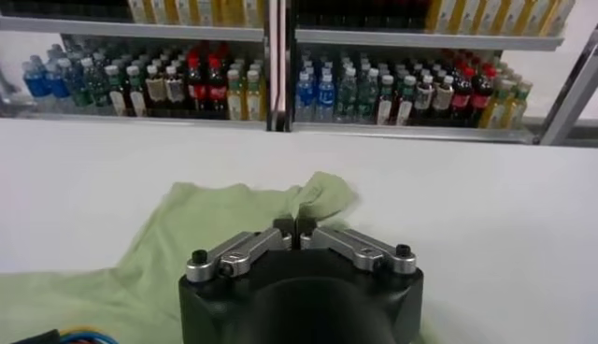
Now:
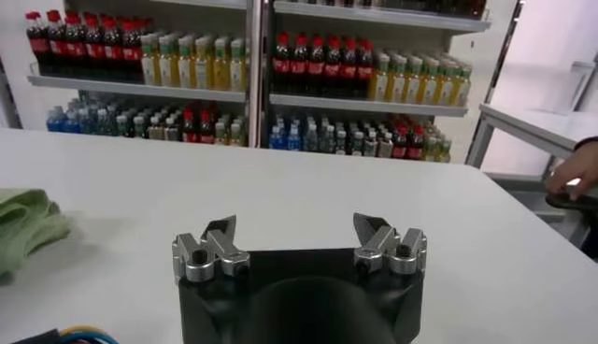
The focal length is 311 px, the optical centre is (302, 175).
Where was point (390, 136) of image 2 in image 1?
[450, 80]
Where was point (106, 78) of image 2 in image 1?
[84, 15]
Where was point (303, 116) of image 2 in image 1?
[336, 56]
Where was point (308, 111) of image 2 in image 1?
[343, 50]
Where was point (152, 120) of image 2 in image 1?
[150, 70]
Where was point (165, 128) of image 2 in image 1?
[167, 80]
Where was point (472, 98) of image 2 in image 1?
[572, 23]
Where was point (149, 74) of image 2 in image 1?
[138, 7]
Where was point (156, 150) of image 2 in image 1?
[120, 153]
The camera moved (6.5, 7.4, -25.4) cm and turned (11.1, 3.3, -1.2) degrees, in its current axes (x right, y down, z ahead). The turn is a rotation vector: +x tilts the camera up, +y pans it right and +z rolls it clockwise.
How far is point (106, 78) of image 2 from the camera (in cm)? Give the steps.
Match in image 1: (84, 15)
Lens distortion: small
Without the rotation = (84, 15) rotated by (-11.1, -3.3, 1.2) degrees = (77, 76)
Disparity in x = 77 - 106 = -29 px
Pixels from centre = 77 - 302 = -225 px
Depth = (focal length * move right - pixels from centre * move ahead) / disparity = (311 * 6.5 - (-225) * (-25.4)) / (-29) = (2021.5 - 5715) / (-29) = -3693.5 / (-29) = 127.4 cm
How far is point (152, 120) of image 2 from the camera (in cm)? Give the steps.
Match in image 1: (150, 70)
Lens distortion: small
Without the rotation = (150, 70) rotated by (-11.1, -3.3, 1.2) degrees = (136, 128)
Disparity in x = 136 - 152 = -16 px
Pixels from centre = 136 - 302 = -166 px
Depth = (focal length * move right - pixels from centre * move ahead) / disparity = (311 * 6.5 - (-166) * (-25.4)) / (-16) = (2021.5 - 4216.4) / (-16) = -2194.9 / (-16) = 137.2 cm
